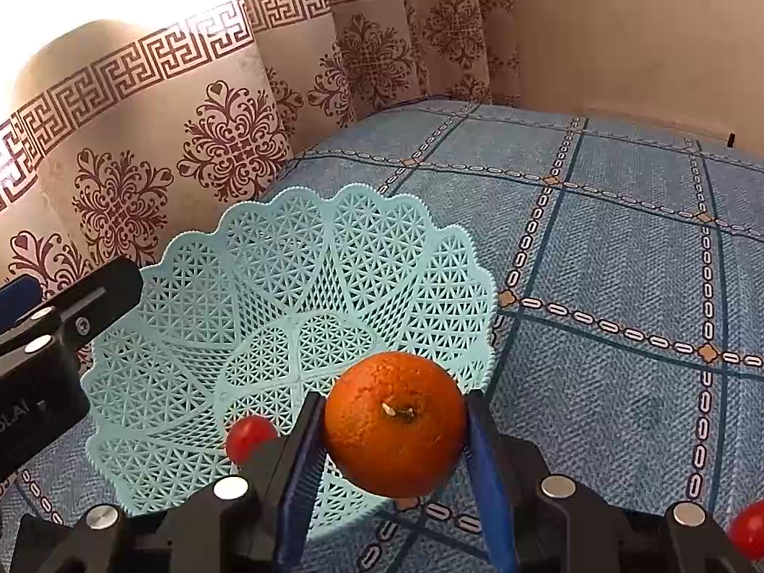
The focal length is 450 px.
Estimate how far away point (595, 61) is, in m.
0.923
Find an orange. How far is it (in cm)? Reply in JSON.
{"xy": [396, 411], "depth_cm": 10.3}
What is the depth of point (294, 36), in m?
0.437
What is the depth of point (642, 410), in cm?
19.6
